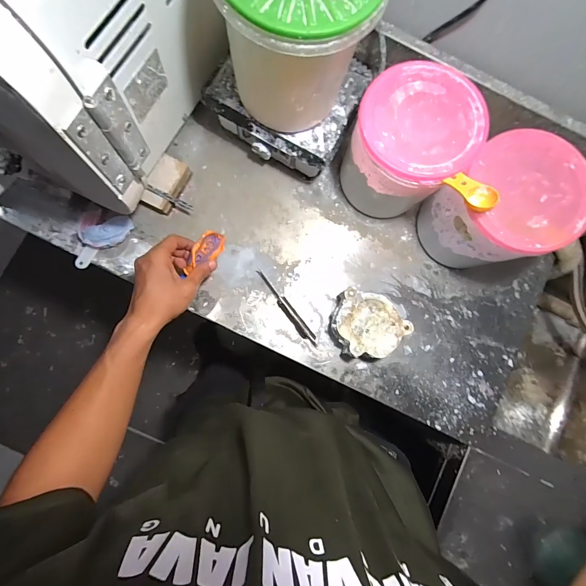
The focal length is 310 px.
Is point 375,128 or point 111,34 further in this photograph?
point 375,128

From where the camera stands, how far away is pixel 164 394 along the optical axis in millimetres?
1307

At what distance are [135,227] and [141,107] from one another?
7.20 inches

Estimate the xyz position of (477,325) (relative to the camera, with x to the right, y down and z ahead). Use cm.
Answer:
(31.6, 5.6, 52.9)

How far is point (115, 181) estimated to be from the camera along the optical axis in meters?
0.338

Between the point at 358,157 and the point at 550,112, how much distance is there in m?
0.299

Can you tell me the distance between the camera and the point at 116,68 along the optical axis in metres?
0.324

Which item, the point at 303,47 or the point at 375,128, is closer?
the point at 303,47

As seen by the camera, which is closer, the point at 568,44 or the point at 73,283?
the point at 568,44

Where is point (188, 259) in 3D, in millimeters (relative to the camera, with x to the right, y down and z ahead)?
(-156, -50, 458)

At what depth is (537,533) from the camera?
495 mm

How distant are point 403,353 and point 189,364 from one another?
41.14 inches

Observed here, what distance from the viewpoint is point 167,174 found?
0.489m

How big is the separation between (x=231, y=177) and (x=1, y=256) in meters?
1.761

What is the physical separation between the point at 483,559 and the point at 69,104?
782 mm

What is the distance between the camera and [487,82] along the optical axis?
456 mm

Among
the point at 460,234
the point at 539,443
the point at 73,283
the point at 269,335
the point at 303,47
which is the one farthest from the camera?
the point at 73,283

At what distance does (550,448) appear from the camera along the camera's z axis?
0.805m

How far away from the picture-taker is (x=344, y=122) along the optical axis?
44.7 cm

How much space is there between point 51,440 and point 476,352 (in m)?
0.595

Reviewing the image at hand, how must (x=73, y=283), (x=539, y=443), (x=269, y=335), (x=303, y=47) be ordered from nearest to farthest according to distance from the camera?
(x=303, y=47)
(x=269, y=335)
(x=539, y=443)
(x=73, y=283)

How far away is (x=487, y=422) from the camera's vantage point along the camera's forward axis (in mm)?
512

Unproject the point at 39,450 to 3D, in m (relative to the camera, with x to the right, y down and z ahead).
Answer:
(-0.252, 0.156, 0.306)
